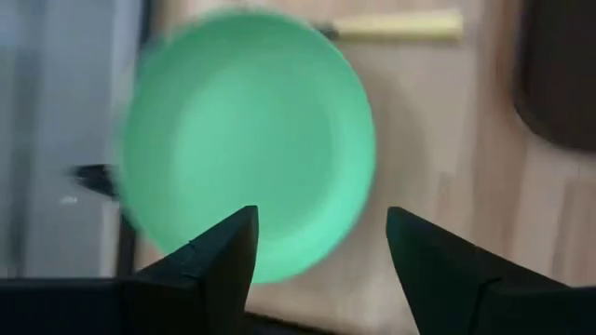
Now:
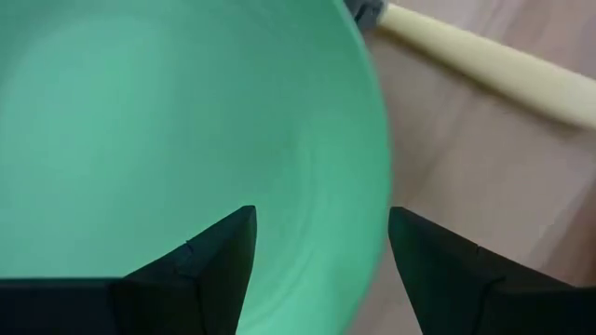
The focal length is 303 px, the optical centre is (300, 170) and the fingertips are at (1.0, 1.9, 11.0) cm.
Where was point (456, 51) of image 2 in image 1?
[375, 29]
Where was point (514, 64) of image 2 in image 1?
[403, 21]
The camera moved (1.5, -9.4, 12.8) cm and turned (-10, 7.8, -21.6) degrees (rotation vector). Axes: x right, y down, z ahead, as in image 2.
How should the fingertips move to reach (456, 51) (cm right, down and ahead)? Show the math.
Match in image 1: (375, 29)
Lens distortion: small
With the camera's turn undone = (375, 29) rotated by (10, -7.8, 21.6) degrees = (397, 0)
Parallax in x = 397 − 456 = -59 px
Pixels from centre = 397 − 300 = 97 px
Depth = (focal length × move right − pixels from centre × move ahead) / parallax = (303 × 1.5 − 97 × 12.8) / (-59) = (454.5 − 1241.6) / (-59) = -787.1 / (-59) = 13.3 cm
Right of the camera = (x − centre x) × depth / focal length = (456 − 300) × 13.3 / 303 = 6.8 cm
Down from the camera = (y − centre y) × depth / focal length = (51 − 170) × 13.3 / 303 = -5.2 cm
From the fingertips = (right, down, depth) − fingertips = (6.8, -5.2, 13.3) − (1.0, 1.9, 11.0) = (5.8, -7.1, 2.3) cm
Would the fingertips close on that exact spot? no
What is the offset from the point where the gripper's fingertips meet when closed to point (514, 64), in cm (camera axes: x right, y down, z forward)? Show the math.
Match in image 1: (403, 21)
Lens distortion: small
With the camera's turn undone = (403, 21) rotated by (10, -7.8, 21.6) degrees = (426, 5)
Parallax in x = 426 − 514 = -88 px
Pixels from centre = 426 − 300 = 126 px
Depth = (focal length × move right − pixels from centre × move ahead) / parallax = (303 × 1.5 − 126 × 12.8) / (-88) = (454.5 − 1612.8) / (-88) = -1158.3 / (-88) = 13.2 cm
Right of the camera ≈ 9.5 cm
Down from the camera ≈ -4.7 cm
From the fingertips = (right, down, depth) − fingertips = (9.5, -4.7, 13.2) − (1.0, 1.9, 11.0) = (8.5, -6.6, 2.2) cm
Would the fingertips close on that exact spot? no
